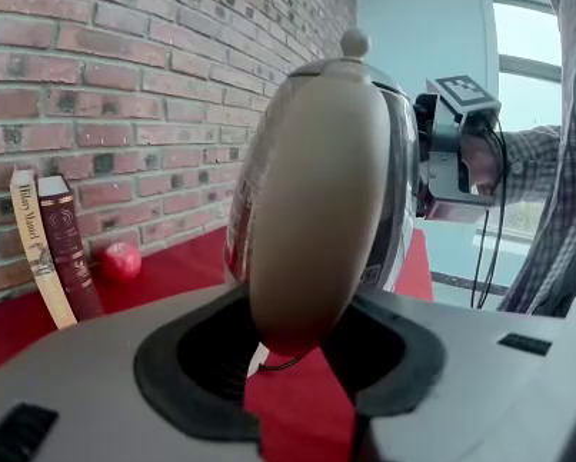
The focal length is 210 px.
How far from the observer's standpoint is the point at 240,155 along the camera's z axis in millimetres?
660

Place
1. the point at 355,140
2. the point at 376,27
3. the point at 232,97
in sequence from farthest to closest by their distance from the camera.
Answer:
the point at 376,27
the point at 232,97
the point at 355,140

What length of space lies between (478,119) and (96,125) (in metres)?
0.580

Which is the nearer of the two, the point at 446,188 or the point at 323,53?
the point at 446,188

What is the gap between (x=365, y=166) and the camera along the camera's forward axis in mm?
64

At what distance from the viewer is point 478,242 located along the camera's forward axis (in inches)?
56.42

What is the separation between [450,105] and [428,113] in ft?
0.083

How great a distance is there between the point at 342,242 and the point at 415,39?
1978mm

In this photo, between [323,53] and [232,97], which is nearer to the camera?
[232,97]

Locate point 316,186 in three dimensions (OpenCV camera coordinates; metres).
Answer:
(0.009, -0.014, 0.066)

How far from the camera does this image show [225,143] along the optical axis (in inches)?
23.07

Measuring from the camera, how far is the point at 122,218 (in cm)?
40.4

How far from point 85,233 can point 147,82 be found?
1.118 ft

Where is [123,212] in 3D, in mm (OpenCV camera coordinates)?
(-354, -24, 403)

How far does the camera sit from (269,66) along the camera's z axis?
0.618m

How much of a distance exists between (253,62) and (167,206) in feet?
1.712

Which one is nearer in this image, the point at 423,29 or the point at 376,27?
the point at 423,29

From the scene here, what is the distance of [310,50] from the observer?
0.797 m

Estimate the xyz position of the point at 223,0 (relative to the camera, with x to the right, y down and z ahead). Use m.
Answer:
(-0.179, -0.612, 0.362)

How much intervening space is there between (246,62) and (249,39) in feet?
0.261

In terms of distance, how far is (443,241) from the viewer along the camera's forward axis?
5.110 ft

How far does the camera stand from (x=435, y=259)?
1.636 m

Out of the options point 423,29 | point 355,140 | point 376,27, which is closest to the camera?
point 355,140
